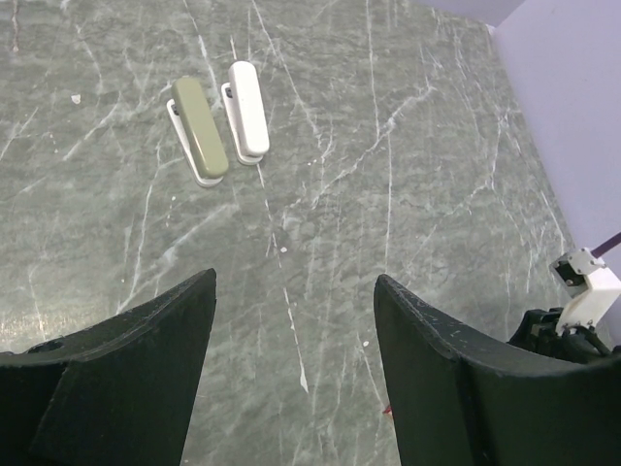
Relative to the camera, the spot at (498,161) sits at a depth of 66.9 cm.
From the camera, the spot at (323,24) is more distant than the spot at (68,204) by 23.2 cm.
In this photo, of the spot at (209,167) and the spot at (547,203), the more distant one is the spot at (547,203).
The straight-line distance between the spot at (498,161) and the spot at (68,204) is 65.1 cm.
